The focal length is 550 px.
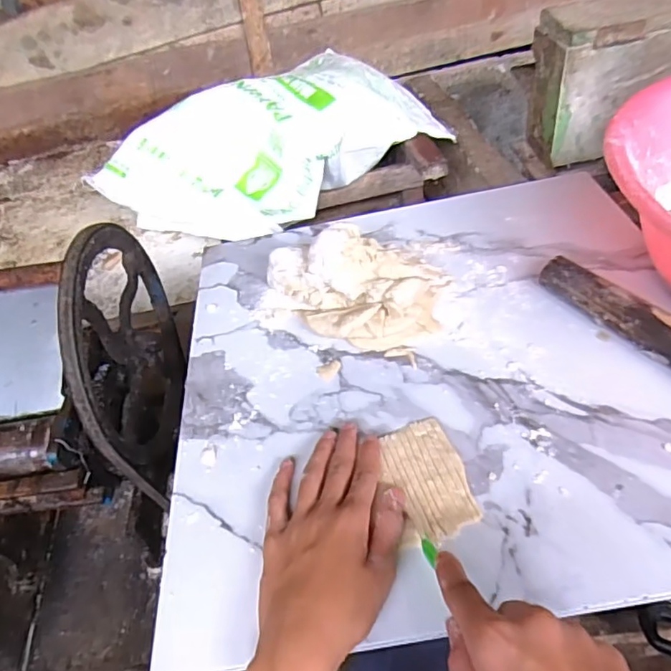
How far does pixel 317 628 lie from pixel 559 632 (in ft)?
0.456

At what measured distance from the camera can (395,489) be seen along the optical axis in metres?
0.406

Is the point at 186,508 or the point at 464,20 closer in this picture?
the point at 186,508

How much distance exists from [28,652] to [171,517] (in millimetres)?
326

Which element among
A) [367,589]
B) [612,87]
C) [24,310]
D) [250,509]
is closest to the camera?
[367,589]

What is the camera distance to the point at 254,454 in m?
0.467

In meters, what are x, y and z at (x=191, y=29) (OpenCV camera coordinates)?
(-0.382, -0.808, 1.458)

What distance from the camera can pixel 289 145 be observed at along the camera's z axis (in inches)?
42.18

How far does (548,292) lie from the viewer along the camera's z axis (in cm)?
54.7

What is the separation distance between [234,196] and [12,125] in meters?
0.841

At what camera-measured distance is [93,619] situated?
1.962ft

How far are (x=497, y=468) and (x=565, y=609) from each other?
0.105 metres

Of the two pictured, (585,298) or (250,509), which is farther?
(585,298)

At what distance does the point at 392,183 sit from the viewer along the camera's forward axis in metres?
1.256

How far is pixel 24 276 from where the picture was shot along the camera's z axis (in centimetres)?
54.7

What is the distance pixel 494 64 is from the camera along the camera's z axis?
1.654 meters

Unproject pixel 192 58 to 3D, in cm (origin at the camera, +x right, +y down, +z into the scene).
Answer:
(-38.8, -75.2, 149.6)

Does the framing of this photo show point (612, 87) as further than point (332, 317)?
Yes

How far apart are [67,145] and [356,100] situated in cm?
91.6

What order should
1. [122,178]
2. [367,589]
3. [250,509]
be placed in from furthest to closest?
1. [122,178]
2. [250,509]
3. [367,589]

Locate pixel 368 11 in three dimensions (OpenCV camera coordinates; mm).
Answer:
(90, -894, 1521)

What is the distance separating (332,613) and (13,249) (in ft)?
3.814

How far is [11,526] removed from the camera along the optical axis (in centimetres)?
64.9
